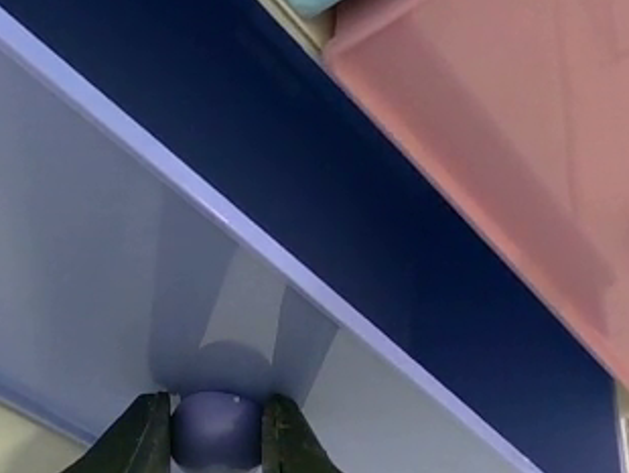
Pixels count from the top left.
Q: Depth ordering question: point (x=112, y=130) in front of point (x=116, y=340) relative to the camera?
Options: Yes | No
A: Yes
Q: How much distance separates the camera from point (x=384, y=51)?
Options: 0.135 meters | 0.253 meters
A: 0.135 meters
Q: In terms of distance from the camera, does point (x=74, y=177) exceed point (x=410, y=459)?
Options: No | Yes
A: No
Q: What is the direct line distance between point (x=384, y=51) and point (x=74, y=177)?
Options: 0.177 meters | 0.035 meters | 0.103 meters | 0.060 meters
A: 0.060 meters
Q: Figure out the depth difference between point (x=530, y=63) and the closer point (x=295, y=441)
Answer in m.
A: 0.021 meters
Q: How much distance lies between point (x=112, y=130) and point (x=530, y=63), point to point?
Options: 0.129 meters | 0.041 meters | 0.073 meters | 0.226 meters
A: 0.073 meters
